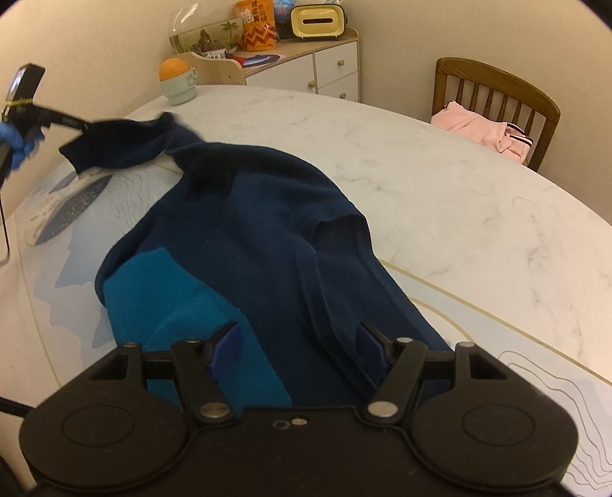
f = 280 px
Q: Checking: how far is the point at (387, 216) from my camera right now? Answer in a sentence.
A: Relative to the camera, the point at (387, 216) sits at a depth of 27.5 cm.
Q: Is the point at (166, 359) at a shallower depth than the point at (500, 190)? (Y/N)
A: Y.
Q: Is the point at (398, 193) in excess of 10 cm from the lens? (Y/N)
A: Y.
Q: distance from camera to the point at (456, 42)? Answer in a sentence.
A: In this image, the depth of the point at (456, 42) is roughly 61.4 cm.
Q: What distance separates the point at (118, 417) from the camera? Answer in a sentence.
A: Measured from the camera, the point at (118, 417) is 4.6 cm away.
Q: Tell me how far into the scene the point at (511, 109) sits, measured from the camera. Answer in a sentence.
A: Relative to the camera, the point at (511, 109) sits at a depth of 66.5 cm.
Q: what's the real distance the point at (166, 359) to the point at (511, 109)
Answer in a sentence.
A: As the crow flies, the point at (166, 359) to the point at (511, 109) is 108.8 cm.
